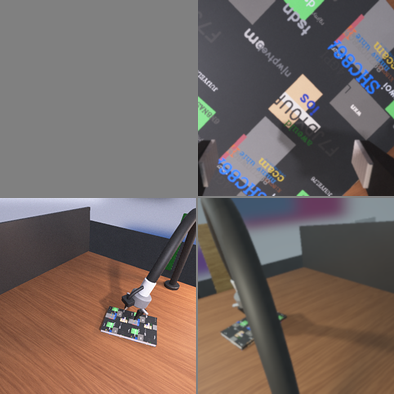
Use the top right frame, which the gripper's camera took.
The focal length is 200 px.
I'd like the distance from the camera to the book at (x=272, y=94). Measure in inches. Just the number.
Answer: 5.1
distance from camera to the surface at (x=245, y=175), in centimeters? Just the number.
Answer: 13.5
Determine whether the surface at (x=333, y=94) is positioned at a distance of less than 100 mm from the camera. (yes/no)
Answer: no
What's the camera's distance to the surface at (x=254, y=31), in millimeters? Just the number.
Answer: 123
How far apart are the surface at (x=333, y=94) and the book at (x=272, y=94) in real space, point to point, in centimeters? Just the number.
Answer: 4.1
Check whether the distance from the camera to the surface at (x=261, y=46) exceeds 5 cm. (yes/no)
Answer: yes
